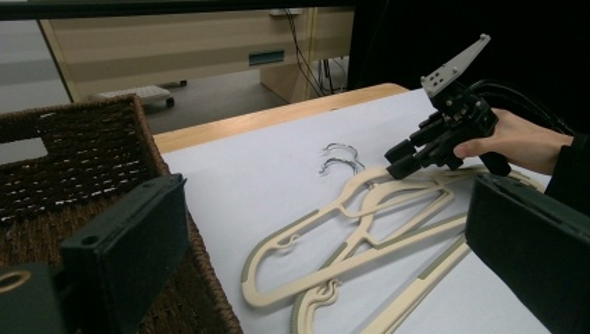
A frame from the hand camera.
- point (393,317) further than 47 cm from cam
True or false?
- False.
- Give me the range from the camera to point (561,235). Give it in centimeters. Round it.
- Roughly 6 cm.
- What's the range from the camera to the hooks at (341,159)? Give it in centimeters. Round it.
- Estimated at 46 cm.
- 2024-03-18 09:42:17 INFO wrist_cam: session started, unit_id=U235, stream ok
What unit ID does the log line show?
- U235
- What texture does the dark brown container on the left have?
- It has a woven, wicker-like texture.
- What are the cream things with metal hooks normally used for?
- Hanging up clothes.
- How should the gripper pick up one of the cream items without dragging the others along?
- Grip one frame, lift slowly, untangle it.
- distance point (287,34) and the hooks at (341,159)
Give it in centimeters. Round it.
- About 133 cm apart.
